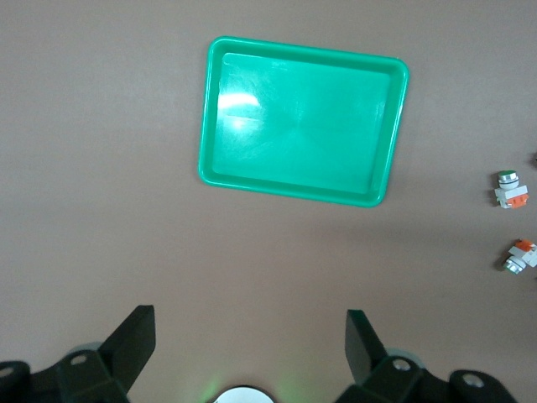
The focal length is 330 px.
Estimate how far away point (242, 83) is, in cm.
56.9
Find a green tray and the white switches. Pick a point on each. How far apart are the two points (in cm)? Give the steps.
Green tray: pixel (302, 121), depth ≈ 57.9 cm
White switches: pixel (511, 189), depth ≈ 56.3 cm
Difference across the image ≈ 38.4 cm
Depth difference = 57.9 - 56.3 = 1.6 cm
Total distance = √(difference across the image² + depth difference²) = √(38.4² + 1.6²) = 38.4 cm
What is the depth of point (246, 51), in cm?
55.3
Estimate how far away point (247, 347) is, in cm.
68.5
